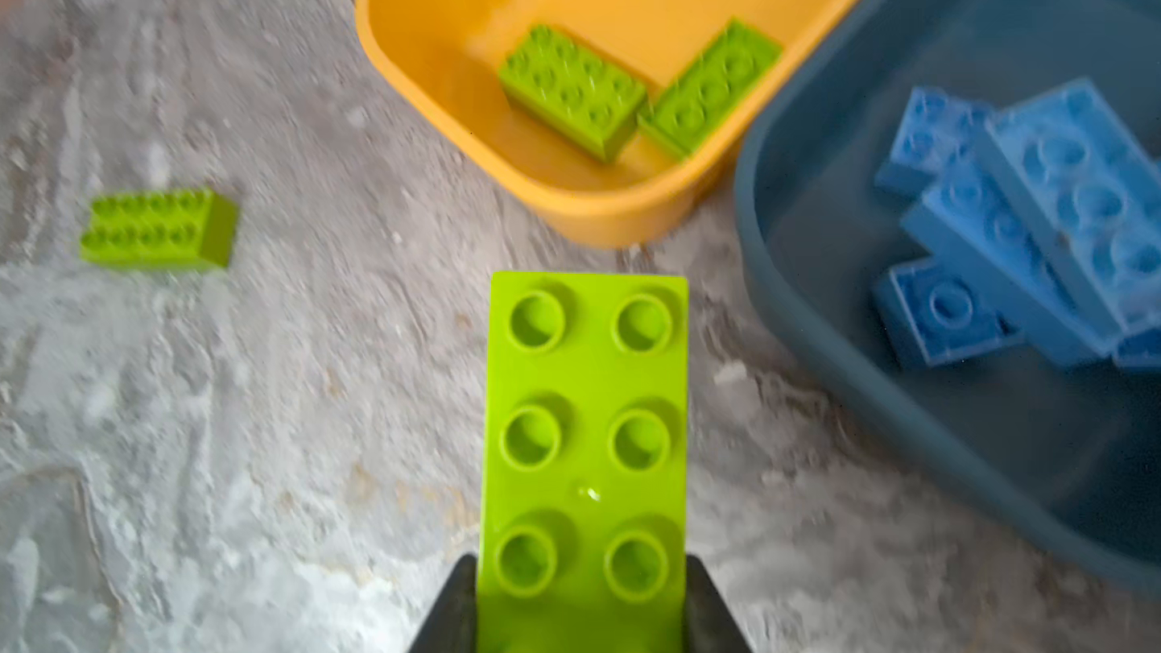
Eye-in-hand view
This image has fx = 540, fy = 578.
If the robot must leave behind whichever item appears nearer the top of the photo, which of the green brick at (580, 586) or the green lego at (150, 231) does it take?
The green brick
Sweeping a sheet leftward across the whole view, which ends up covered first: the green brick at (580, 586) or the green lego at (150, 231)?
The green brick
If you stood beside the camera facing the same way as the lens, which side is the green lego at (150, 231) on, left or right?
Left
